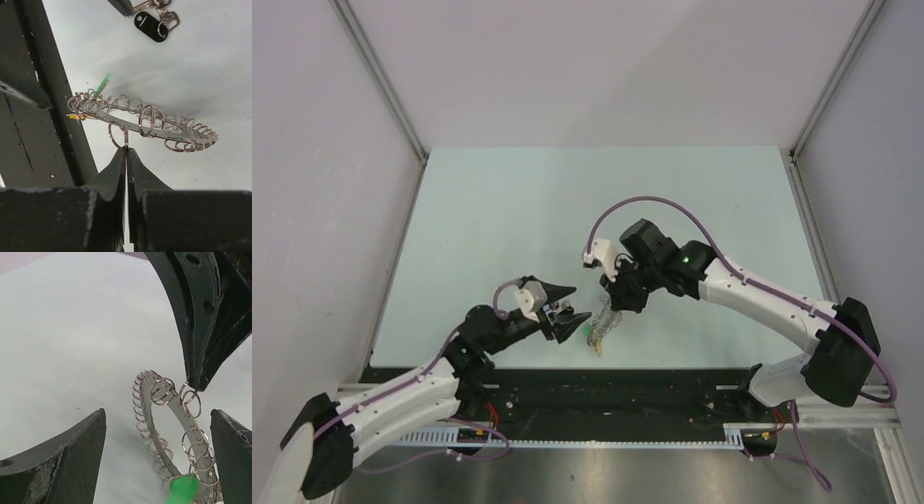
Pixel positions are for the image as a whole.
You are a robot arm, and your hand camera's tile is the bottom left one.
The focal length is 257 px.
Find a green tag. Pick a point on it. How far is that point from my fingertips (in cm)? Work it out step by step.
Where the fingertips would meet: pixel (157, 415), depth ≈ 14.9 cm
Green tag: pixel (181, 496), depth ≈ 22.5 cm
Ahead = object depth − fingertip depth = 22.5 − 14.9 = 7.6 cm
Right of the fingertips ≈ 2.0 cm
Down from the fingertips ≈ 8.0 cm
Distance = √(ahead² + right² + down²) = √(7.6² + 2.0² + 8.0²) = 11.2 cm
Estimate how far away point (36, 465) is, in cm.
7.3
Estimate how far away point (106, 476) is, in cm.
29.9
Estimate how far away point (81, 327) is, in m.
0.503
